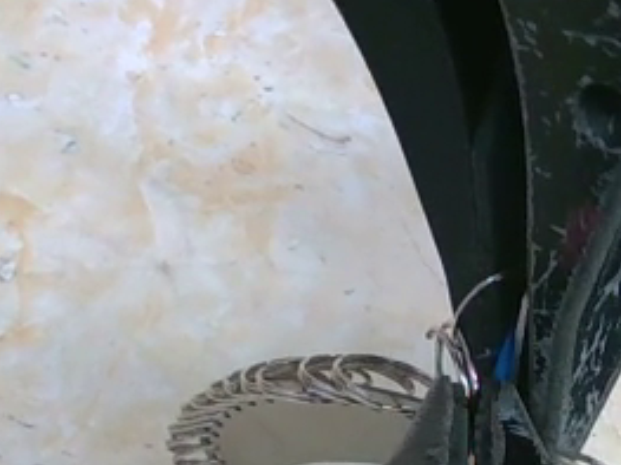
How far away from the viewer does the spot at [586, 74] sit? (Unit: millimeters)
The spot at [586, 74] sits about 97 millimeters away.
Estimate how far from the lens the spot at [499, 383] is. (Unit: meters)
Depth: 0.140 meters.
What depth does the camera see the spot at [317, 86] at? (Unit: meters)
0.380 meters, roughly.
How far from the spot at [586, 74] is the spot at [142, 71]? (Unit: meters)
~0.304 meters
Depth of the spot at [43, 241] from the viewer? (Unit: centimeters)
Close to 32.7 centimeters.
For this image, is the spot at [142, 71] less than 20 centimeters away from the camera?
no
